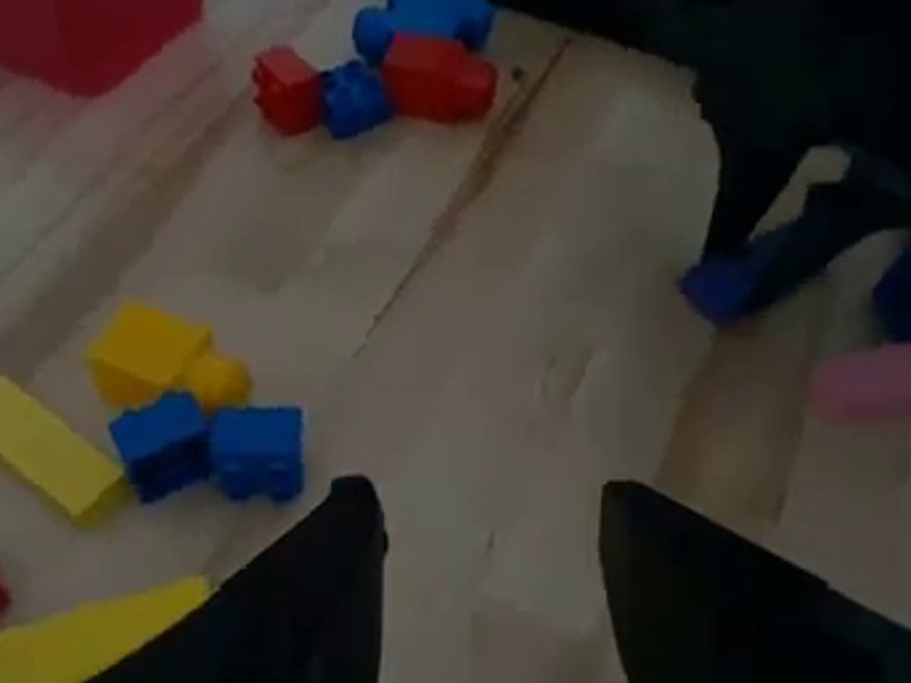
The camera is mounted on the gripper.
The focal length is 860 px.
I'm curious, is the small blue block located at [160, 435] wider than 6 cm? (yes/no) No
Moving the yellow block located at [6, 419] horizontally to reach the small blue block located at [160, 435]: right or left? Right
